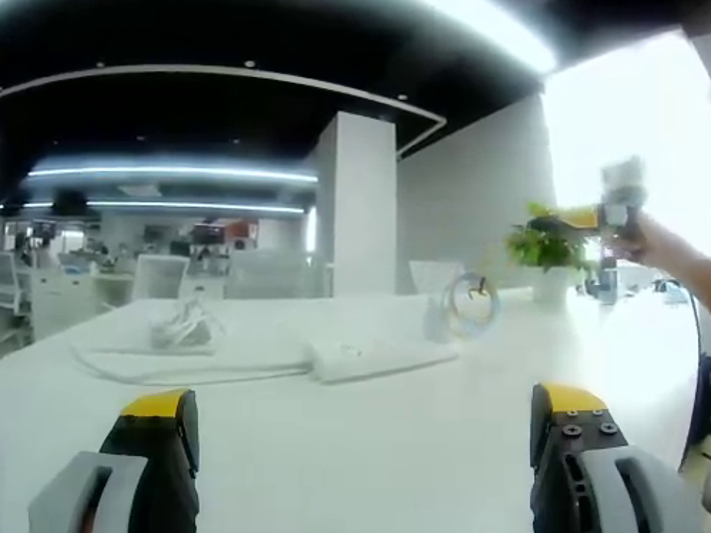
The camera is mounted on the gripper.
Question: From where this photo was taken, how far away is point (362, 141)?
Answer: 3.14 m

Question: Depth to point (552, 94), please.
Answer: 1.70 m

Question: From where this photo was taken, how far away is point (165, 156)?
Answer: 3.60 m

Question: How far back from the lens is point (449, 49)?
Answer: 1.83 m

Question: What distance separates point (361, 431) from the camera?
Answer: 0.21 m

Question: depth from camera for point (391, 378)
Answer: 0.32 m

Question: What distance is point (299, 24) from the camera at?
Answer: 1.74 m

